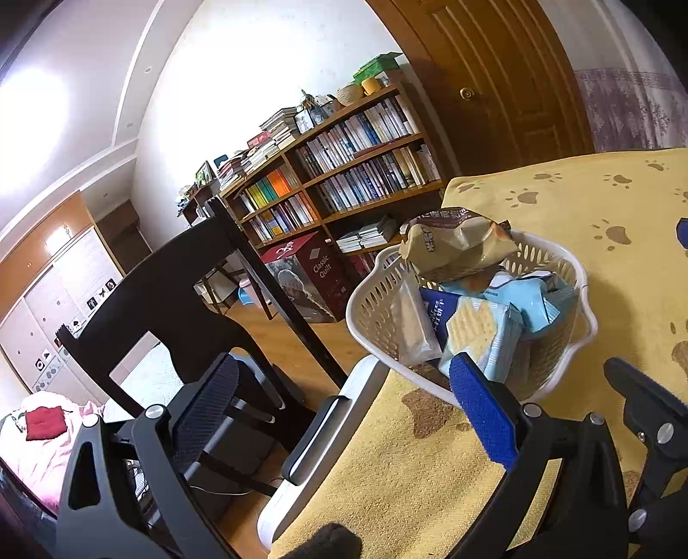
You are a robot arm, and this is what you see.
the spot at pixel (459, 452) depth from viewpoint: 0.139m
the spot at pixel (542, 311) depth value: 0.107m
the spot at pixel (172, 207) depth value: 3.035m
